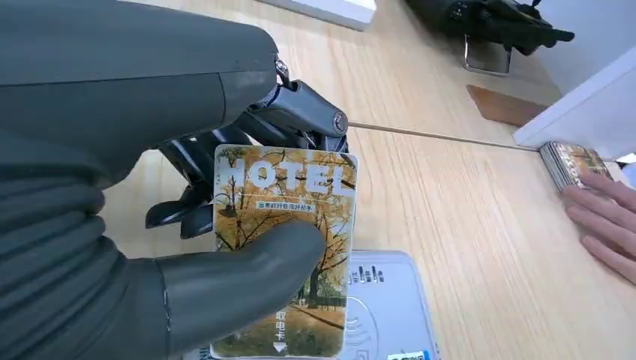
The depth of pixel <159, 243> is 0.158 m.
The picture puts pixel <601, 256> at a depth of 0.288 m.
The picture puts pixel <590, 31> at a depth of 0.449 m.
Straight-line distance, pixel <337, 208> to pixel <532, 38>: 0.388 m.
